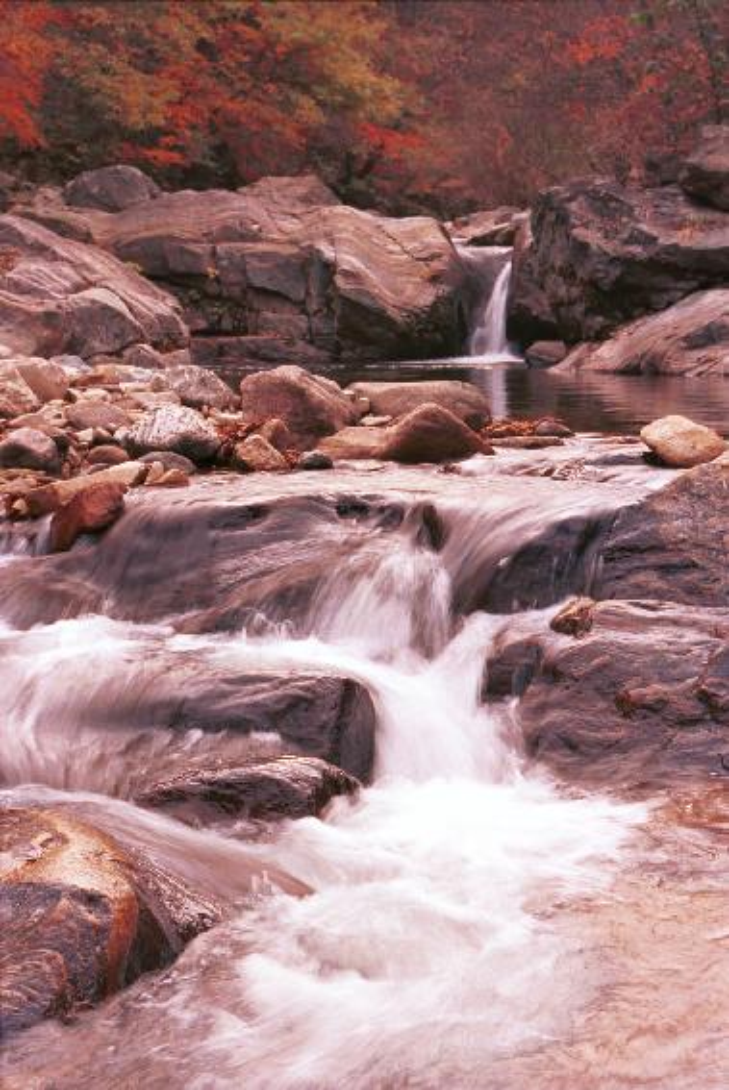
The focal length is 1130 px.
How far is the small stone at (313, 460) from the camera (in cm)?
845.3
